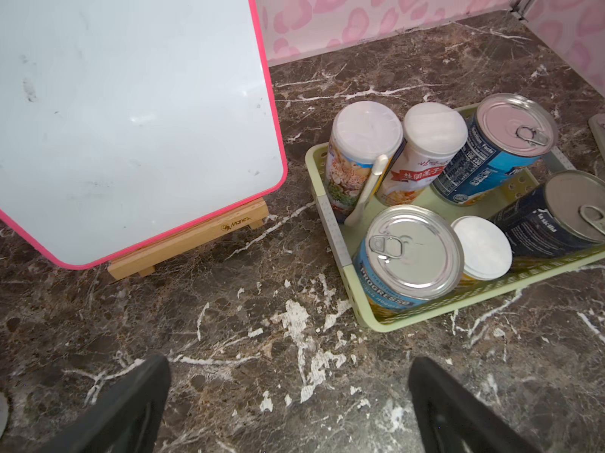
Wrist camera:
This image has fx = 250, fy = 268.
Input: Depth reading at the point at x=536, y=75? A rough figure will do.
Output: 20 inches
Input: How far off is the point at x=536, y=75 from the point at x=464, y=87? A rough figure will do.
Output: 6 inches
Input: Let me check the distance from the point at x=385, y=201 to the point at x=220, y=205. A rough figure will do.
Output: 9 inches
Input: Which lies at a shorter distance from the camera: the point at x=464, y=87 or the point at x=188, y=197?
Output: The point at x=188, y=197
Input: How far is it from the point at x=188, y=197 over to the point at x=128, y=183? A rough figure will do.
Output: 2 inches
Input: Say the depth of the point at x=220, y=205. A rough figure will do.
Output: 12 inches
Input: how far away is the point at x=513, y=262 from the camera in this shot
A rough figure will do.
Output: 13 inches
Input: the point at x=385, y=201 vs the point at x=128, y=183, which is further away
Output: The point at x=385, y=201
